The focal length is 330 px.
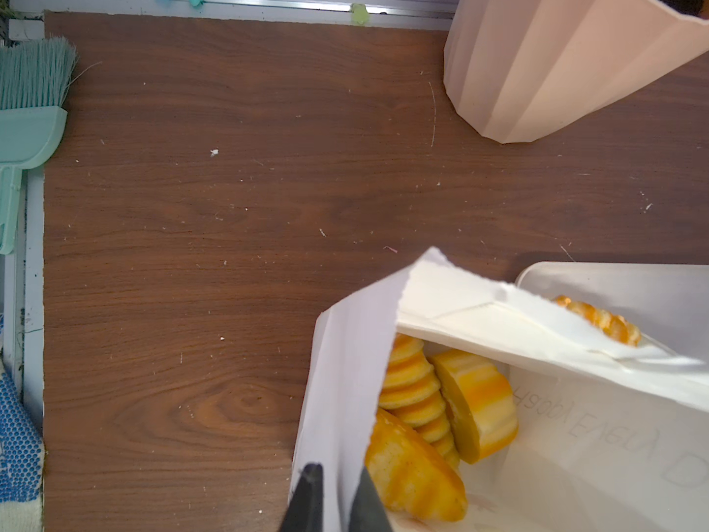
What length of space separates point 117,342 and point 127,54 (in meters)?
0.285

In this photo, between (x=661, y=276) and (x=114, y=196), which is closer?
(x=114, y=196)

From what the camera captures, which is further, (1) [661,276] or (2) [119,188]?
(1) [661,276]

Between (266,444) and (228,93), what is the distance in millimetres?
344

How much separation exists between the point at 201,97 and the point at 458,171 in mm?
294

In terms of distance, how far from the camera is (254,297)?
32.8 cm

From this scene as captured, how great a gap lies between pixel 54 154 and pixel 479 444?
0.462m

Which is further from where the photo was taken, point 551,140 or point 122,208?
point 551,140

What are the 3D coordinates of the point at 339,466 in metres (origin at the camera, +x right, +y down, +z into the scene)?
(-0.004, 0.047, 0.081)

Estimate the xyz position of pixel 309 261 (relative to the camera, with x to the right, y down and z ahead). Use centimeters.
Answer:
(-4.9, -0.3, 34.3)

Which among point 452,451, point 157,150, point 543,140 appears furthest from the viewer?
point 543,140

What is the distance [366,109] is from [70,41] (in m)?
0.322

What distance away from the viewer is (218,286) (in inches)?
12.72

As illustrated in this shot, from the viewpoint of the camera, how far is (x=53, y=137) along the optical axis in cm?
30.4

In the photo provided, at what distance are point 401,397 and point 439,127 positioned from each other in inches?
11.34

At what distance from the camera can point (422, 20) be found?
0.414 metres

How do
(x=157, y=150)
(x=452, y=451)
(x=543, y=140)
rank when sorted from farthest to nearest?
(x=543, y=140)
(x=157, y=150)
(x=452, y=451)

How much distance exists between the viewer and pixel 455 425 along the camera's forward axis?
0.870ft

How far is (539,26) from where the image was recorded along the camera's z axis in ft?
0.815

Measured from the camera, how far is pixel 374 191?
1.207 feet

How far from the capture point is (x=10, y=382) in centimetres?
28.4

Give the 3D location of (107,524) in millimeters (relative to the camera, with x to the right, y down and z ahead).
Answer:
(-224, 220, 276)

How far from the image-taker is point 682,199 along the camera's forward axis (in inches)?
17.12
